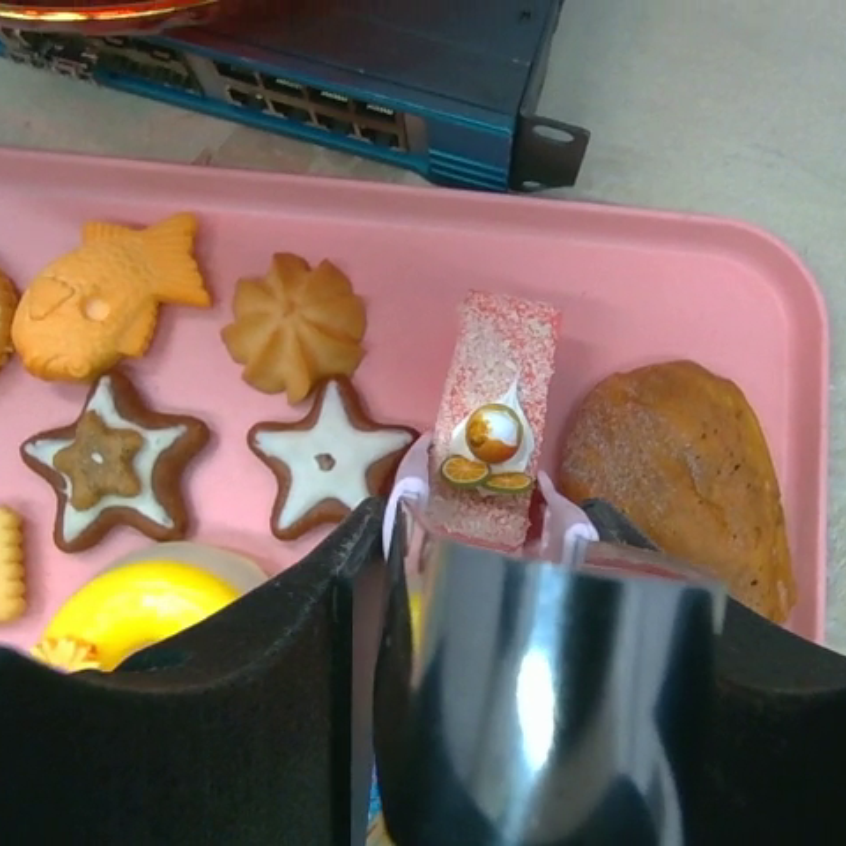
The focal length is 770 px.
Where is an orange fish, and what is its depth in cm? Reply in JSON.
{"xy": [89, 304], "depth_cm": 21.7}
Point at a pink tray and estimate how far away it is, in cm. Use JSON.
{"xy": [686, 286], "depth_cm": 24.0}
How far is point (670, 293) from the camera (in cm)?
23.9
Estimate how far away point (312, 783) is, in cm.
7.6
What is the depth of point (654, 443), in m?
0.21
